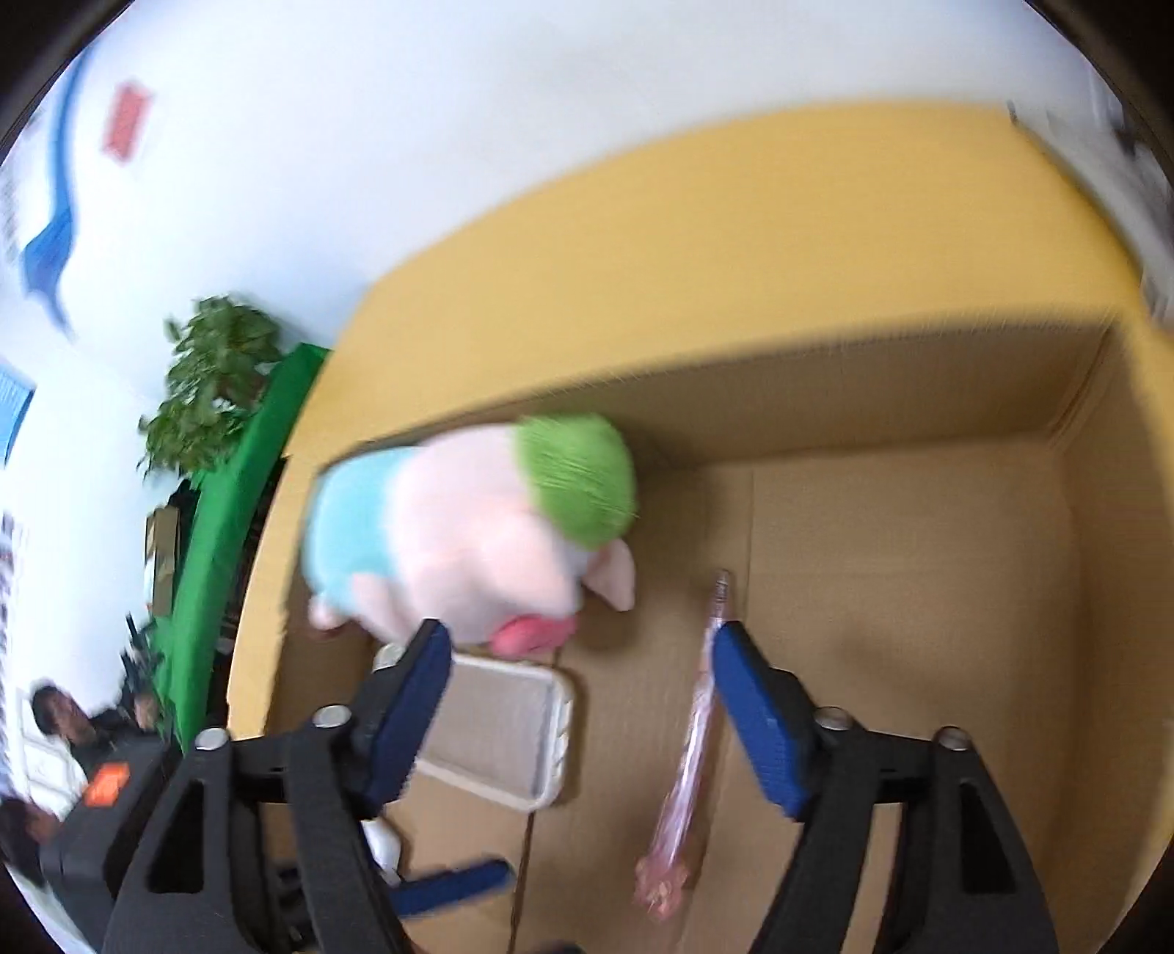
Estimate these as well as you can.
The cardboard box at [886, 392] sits 134 mm from the camera.
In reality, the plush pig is 87 mm wide.
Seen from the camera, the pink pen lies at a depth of 149 mm.
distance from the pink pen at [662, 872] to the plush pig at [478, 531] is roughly 170 mm
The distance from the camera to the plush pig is 158 mm.
